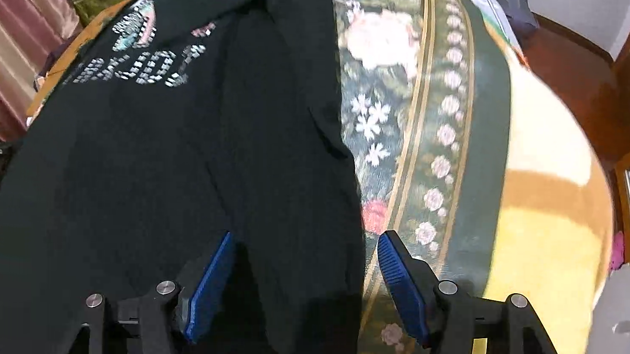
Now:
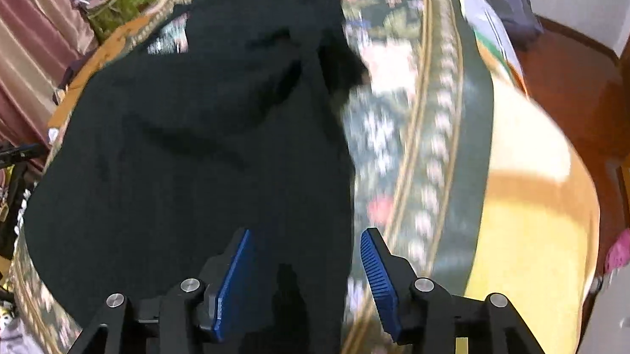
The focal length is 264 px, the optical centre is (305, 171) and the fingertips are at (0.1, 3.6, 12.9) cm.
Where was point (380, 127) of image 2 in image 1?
[373, 109]
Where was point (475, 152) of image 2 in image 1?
[489, 144]
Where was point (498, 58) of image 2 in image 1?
[506, 42]
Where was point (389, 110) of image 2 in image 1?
[385, 88]
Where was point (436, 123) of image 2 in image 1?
[442, 106]
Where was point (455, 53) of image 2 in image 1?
[462, 26]
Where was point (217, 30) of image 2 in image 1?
[188, 1]
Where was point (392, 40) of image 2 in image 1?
[388, 10]
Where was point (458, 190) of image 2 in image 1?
[470, 186]
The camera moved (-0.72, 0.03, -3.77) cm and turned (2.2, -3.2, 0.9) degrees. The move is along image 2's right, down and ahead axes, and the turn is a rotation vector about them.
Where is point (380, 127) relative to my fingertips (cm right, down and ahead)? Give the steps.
In image 1: (373, 109)
Lens distortion: too large to triangulate
Estimated depth ≈ 17.9 cm
Right of the camera ≈ 5.3 cm
Down from the camera ≈ -3.1 cm
From the fingertips = (right, down, depth) - fingertips = (5.3, -3.1, 17.9) - (0.1, 3.6, 12.9) = (5.2, -6.7, 5.0) cm
Would the fingertips close on that exact spot? no
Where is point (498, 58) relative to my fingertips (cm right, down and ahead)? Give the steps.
In image 1: (506, 42)
Lens distortion: too large to triangulate
Estimated depth ≈ 19.3 cm
Right of the camera ≈ 19.5 cm
Down from the camera ≈ -11.3 cm
From the fingertips = (right, down, depth) - fingertips = (19.5, -11.3, 19.3) - (0.1, 3.6, 12.9) = (19.4, -14.9, 6.4) cm
Would the fingertips close on that exact spot? no
